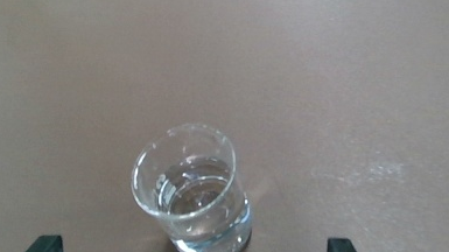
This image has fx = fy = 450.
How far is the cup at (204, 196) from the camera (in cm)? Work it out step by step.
Real size ~ 7.5 cm
Edge pixels: (155, 141), (246, 243)
Apparent size = sqrt((246 - 155)**2 + (243 - 141)**2) = 137 px
Distance from the camera = focal length * real size / apparent size = 450 * 7.5 / 137 = 24.6 cm
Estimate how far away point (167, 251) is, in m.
0.236
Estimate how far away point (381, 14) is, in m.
0.328
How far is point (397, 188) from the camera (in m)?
0.235
